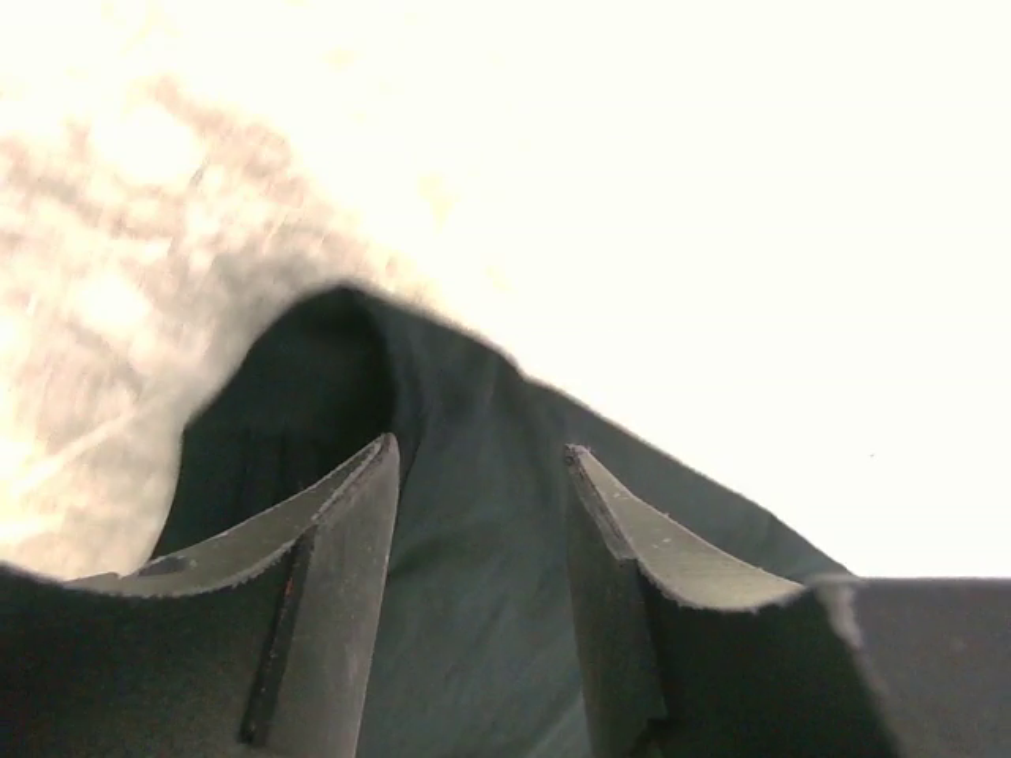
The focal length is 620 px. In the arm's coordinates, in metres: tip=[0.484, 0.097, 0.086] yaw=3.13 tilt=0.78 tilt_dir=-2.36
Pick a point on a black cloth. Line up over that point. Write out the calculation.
Black cloth: at (476, 667)
Going straight down, the gripper lands at: (378, 384)
Offset right in the image ≈ 0.043 m
Offset up in the image ≈ -0.149 m
Image right, in the arm's axes = (cos(yaw), sin(yaw)) = (cos(3.13), sin(3.13)) = (-1.000, 0.012)
Image up, in the arm's axes = (-sin(yaw), cos(yaw)) = (-0.012, -1.000)
Move = offset right × image right + offset up × image up = 0.043 × (-1.000, 0.012) + (-0.149) × (-0.012, -1.000) = (-0.041, 0.150) m
Goal = tip + move = (0.484, 0.097) + (-0.041, 0.150) = (0.443, 0.247) m
Length of the move = √((-0.041)² + 0.150²) = 0.156 m
Lined up before the move (within 0.02 m)? 0.156 ≥ 0.02, so no
